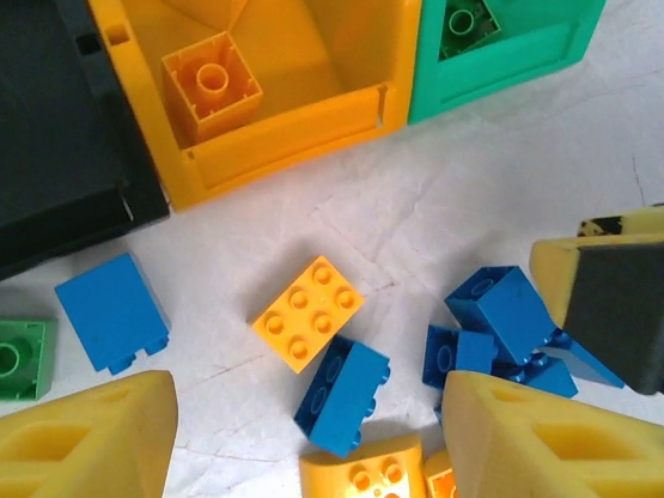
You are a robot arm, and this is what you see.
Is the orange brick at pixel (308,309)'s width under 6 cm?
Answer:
Yes.
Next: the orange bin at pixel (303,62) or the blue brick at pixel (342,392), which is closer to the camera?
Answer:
blue brick
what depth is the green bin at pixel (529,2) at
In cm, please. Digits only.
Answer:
27.2
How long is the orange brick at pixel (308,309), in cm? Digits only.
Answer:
4.7
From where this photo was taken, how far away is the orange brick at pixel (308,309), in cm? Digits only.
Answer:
22.2
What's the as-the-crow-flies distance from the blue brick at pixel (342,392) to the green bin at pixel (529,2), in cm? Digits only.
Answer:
24.1
